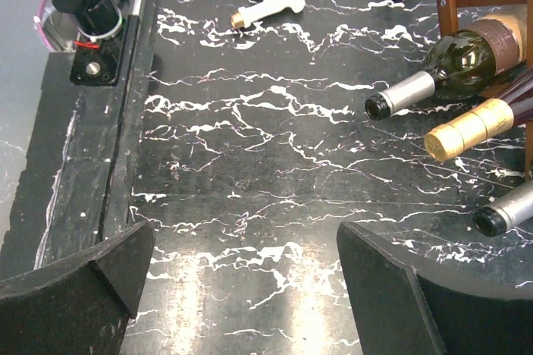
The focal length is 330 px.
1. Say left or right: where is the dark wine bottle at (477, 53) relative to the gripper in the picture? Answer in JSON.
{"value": "right"}
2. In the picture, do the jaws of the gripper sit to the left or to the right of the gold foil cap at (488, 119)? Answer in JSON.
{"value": "left"}
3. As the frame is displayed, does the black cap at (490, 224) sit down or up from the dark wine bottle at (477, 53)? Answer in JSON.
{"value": "down"}
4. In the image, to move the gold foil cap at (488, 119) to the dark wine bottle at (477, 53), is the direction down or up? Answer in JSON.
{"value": "up"}
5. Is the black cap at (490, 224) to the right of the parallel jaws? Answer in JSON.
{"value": true}
